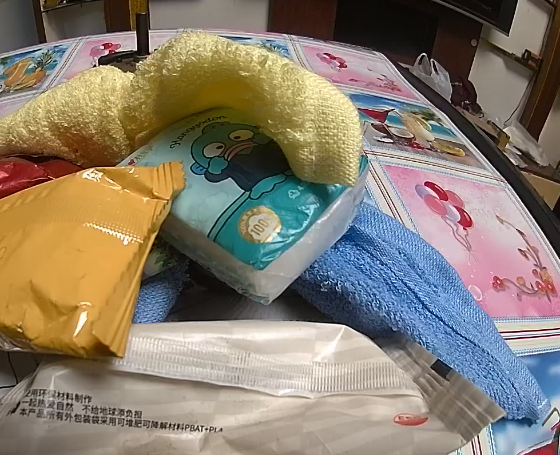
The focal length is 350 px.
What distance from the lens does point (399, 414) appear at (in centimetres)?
7.6

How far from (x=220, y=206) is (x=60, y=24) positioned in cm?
157.8

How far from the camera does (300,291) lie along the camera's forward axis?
0.456 feet

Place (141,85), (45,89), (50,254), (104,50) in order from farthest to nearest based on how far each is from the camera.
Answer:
(104,50), (45,89), (141,85), (50,254)

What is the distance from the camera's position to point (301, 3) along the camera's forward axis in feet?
4.29

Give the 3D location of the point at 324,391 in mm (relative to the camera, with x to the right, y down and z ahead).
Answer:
(12, 39, 80)

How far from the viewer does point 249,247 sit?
0.09 m

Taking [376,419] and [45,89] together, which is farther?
[45,89]

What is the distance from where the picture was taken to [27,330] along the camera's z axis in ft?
0.19

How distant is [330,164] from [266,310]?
0.232 ft

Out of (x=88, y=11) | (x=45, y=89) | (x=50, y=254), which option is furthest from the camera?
(x=88, y=11)

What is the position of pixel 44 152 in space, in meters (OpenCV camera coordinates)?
(-0.103, -0.040, 0.133)

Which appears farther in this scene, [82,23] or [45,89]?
[82,23]

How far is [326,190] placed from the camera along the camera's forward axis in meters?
0.10

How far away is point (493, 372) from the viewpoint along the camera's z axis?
117 mm

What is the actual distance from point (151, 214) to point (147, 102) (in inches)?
2.51

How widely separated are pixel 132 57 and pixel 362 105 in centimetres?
21.7

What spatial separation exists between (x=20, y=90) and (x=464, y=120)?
519 mm

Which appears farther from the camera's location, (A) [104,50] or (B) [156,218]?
(A) [104,50]

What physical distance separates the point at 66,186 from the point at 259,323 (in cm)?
6.4

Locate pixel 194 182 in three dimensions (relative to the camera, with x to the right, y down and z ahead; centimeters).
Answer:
(-2.4, -1.4, 10.1)

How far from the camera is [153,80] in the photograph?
0.12 m

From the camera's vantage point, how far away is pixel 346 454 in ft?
0.22
